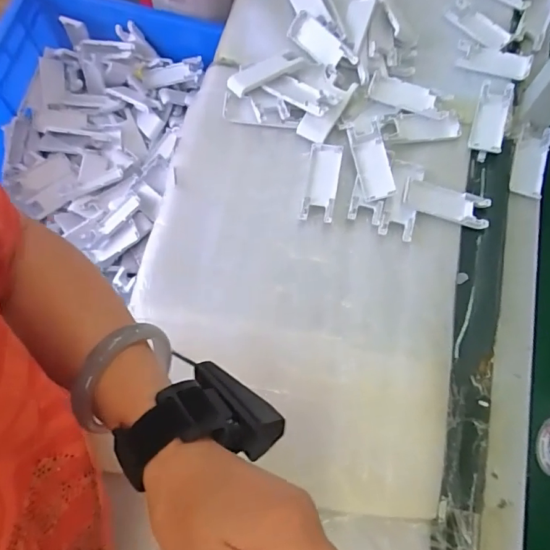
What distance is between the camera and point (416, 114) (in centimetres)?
60.8

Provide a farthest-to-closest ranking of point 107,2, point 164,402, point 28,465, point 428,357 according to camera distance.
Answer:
point 107,2 > point 428,357 > point 164,402 > point 28,465

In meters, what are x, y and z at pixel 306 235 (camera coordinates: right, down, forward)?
(0.037, -0.046, 0.547)

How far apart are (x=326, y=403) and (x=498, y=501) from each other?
194 millimetres

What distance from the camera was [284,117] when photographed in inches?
23.33

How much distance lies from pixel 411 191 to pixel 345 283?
14.5cm

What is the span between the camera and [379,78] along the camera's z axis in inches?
24.24

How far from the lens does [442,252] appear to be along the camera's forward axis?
0.55 m

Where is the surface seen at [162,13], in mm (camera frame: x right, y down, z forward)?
(-185, -432, 762)

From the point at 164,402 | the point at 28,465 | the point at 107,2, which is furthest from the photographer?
the point at 107,2

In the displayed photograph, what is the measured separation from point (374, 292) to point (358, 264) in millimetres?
38

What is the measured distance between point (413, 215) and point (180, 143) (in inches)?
11.83

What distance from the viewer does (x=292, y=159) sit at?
582mm

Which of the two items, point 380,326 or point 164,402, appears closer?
point 164,402

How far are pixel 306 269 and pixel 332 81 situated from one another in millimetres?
268

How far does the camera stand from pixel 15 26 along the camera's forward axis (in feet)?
2.42

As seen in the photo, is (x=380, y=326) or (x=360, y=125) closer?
(x=380, y=326)

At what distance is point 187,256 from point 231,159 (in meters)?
0.14

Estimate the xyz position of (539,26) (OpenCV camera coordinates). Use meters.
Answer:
(0.390, -0.366, 0.681)

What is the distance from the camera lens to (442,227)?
22.00 inches

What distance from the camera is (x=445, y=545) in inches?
17.43

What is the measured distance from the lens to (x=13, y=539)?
0.20 meters

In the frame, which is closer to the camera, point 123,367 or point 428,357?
point 123,367
